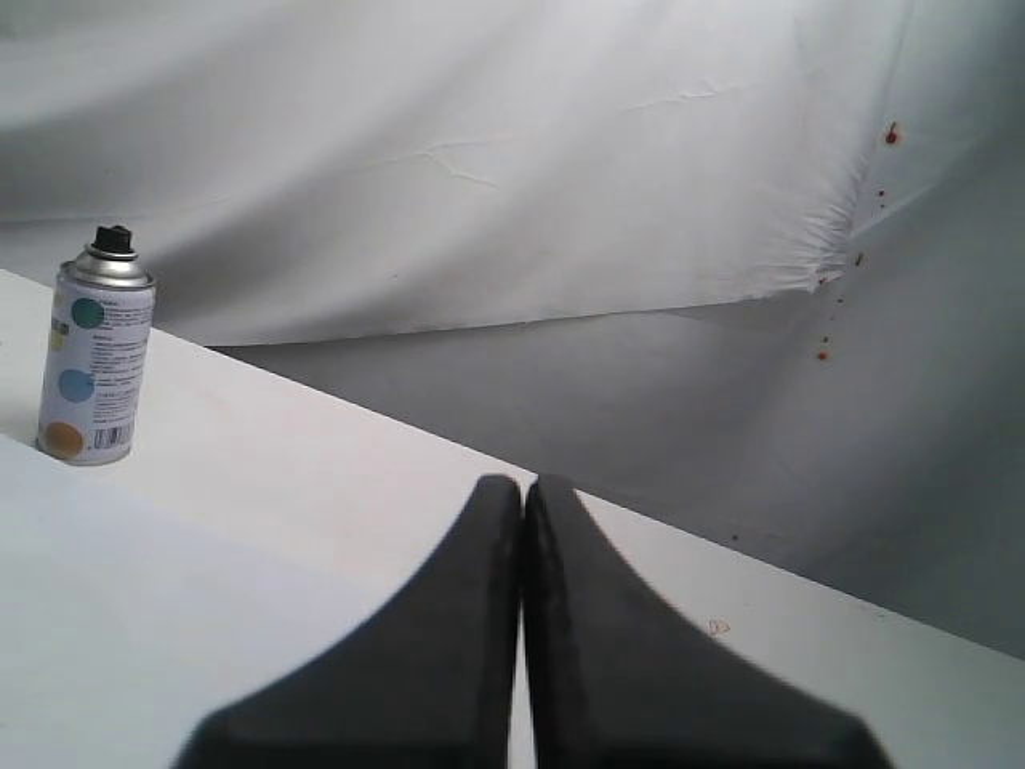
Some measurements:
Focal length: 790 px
the can @ (95, 361) major axis length: 16 cm
